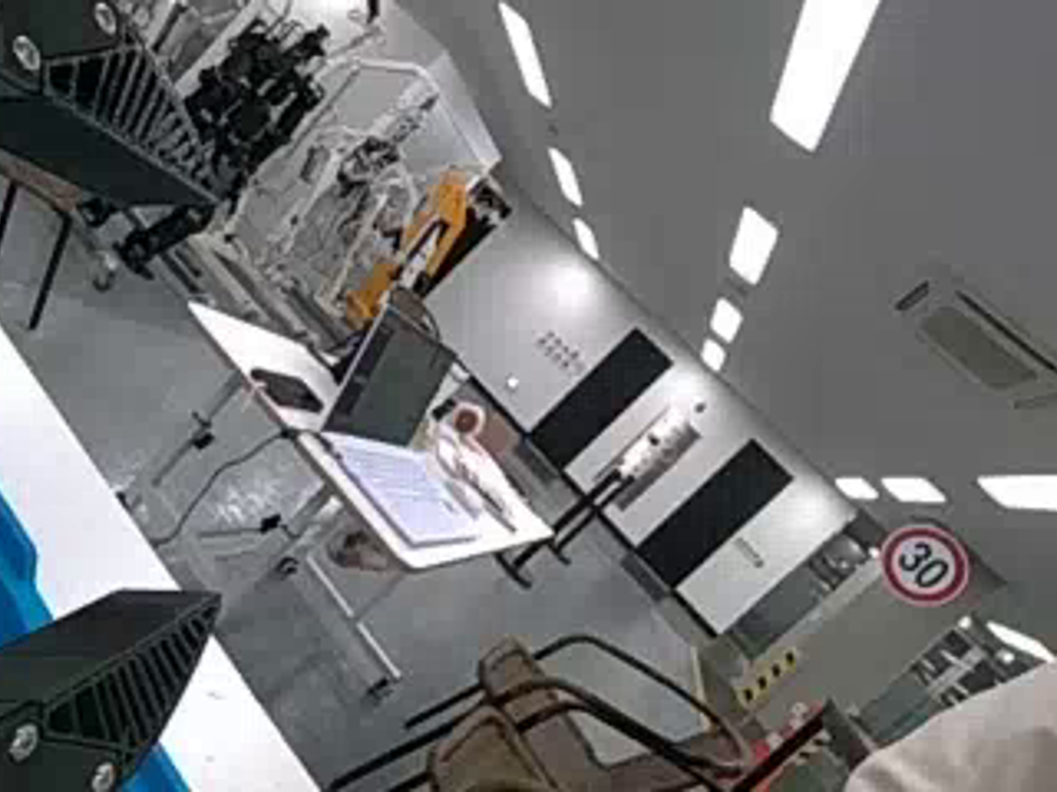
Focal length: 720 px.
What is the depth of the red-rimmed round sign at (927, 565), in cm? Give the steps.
Physical size ≈ 46.9 cm
Edge pixels: (883, 565), (969, 565)
Apparent size = 969 - 883 = 86 px
Distance from the camera = focal length * physical size / apparent size = 720 * 46.9 / 86 = 392.7 cm
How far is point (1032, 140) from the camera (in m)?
2.435
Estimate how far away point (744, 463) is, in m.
8.538
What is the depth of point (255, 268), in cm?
493.4
